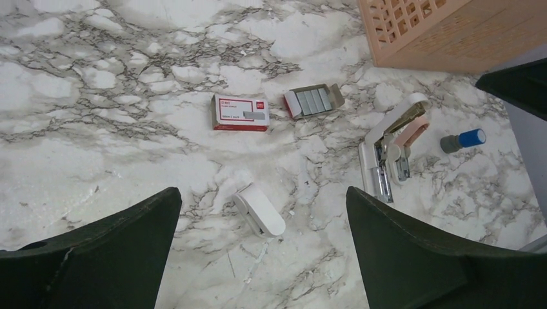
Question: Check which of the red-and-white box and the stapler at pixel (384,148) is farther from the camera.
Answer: the stapler

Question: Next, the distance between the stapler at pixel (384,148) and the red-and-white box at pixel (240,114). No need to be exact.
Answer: 0.21 meters

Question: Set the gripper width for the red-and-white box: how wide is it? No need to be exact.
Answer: 0.04 meters

